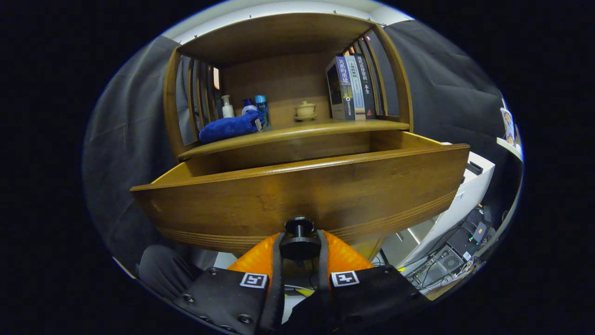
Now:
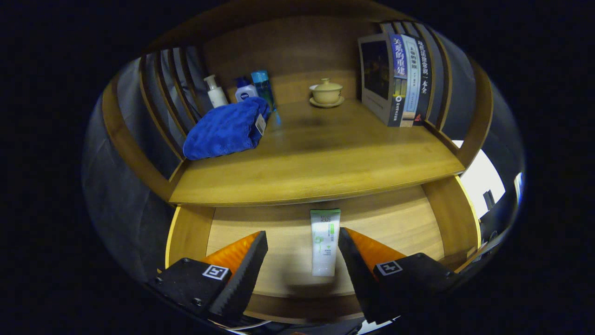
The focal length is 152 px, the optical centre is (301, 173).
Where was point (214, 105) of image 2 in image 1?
[225, 116]
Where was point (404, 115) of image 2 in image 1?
[356, 110]
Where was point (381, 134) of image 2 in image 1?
[339, 121]
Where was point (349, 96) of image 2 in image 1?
[324, 115]
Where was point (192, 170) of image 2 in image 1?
[202, 145]
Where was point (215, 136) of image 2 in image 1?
[228, 122]
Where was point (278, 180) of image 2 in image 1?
[265, 134]
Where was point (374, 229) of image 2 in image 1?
hidden
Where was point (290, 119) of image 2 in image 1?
[279, 125]
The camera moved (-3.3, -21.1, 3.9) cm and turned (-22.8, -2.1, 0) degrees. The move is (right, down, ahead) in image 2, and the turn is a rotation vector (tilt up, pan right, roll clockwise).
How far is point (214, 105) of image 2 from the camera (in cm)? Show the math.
In image 1: (225, 116)
Lens distortion: too large to triangulate
Depth by eye: about 34.4 cm
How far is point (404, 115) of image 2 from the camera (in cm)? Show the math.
In image 1: (356, 110)
Lens distortion: too large to triangulate
Depth by eye: about 23.3 cm
